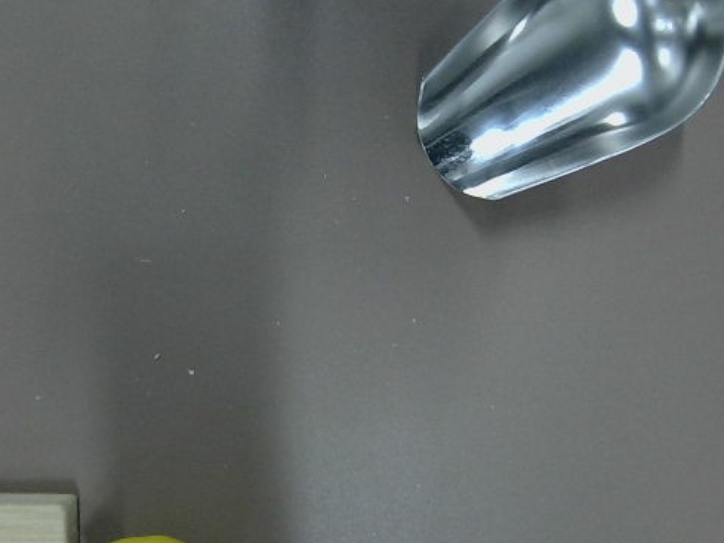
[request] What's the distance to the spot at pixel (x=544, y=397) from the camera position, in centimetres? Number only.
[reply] 35.3
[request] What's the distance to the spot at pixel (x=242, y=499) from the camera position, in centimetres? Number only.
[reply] 35.5
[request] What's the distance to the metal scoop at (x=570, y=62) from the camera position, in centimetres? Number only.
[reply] 32.1
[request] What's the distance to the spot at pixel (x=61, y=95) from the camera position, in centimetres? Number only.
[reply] 35.3
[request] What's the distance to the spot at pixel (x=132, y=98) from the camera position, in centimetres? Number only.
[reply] 35.2
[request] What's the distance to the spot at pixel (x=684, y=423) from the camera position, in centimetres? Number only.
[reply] 35.3
